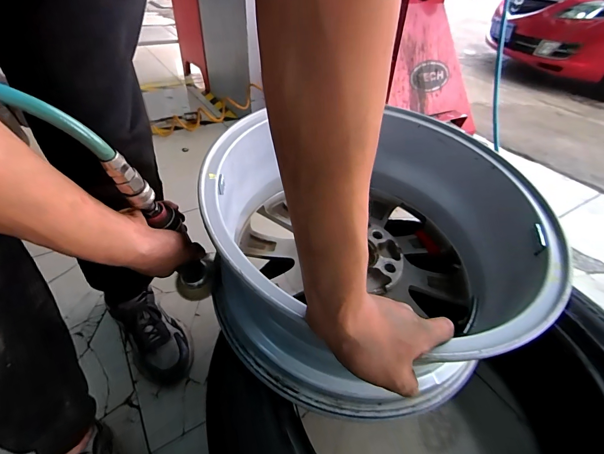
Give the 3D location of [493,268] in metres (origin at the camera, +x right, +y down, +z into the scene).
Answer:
(0.289, 0.063, 0.495)

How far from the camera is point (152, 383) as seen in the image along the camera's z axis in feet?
2.075

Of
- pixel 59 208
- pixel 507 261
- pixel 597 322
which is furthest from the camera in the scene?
pixel 597 322

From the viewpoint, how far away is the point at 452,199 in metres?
0.588

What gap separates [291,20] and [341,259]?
0.148 meters

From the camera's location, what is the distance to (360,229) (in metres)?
0.228

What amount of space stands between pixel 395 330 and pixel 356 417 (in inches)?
9.13

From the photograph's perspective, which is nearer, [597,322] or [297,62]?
[297,62]

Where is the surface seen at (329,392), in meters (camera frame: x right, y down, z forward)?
(0.036, 0.209, 0.417)

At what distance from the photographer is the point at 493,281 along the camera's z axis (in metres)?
0.480

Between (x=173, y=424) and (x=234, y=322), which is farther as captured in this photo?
(x=173, y=424)

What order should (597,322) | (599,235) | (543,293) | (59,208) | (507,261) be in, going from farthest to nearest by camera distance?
(599,235) > (597,322) > (507,261) > (543,293) > (59,208)

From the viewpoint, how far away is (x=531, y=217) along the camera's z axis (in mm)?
442

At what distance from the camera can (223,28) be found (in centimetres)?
163.9

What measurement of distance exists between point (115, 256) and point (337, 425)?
0.486 meters

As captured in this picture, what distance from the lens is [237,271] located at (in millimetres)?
316

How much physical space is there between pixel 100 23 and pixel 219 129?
1261mm

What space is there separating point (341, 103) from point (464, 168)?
18.00 inches

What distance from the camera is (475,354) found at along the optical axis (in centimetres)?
28.4

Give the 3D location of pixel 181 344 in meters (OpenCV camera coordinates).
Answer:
(-0.244, 0.237, 0.664)

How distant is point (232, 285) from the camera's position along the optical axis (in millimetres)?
478

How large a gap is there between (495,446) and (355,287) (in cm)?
60.0

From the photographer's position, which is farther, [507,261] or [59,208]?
[507,261]
